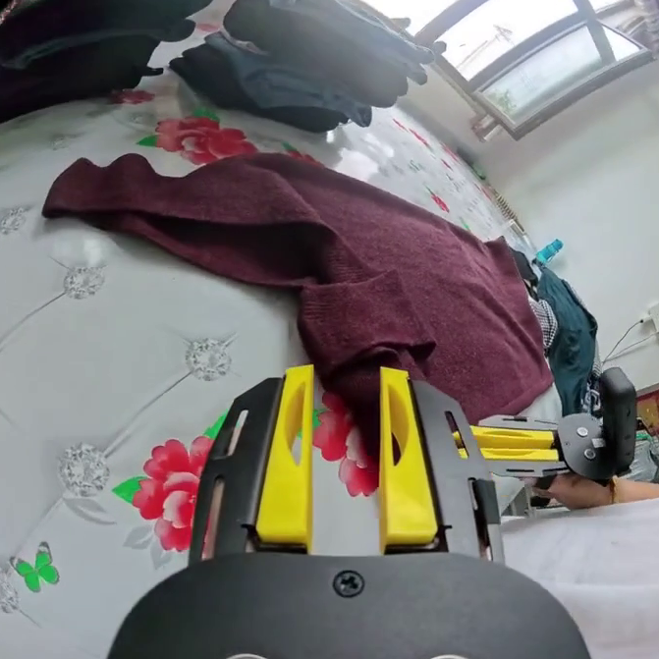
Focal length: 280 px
Could you figure out which of point <397, 526> and point <522, 318> is farther away? -> Point <522, 318>
From where this photo was taken, how far away is point <372, 203>? Roughly is fine. Don't use digits. -> Thirty-nine centimetres
Is point <444, 300> nearer the camera than point <474, 164> is? Write 1 for yes and 0 for no. -> 1
Report the point-to-point distance between point <214, 222> and point <474, 164>. Roughly is fine. Don't use digits. -> Two hundred twenty-six centimetres
If I drew a straight line from point <372, 203> to point <444, 300>, how long would it be? Roughly is fine. Don't use digits. -> Eighteen centimetres
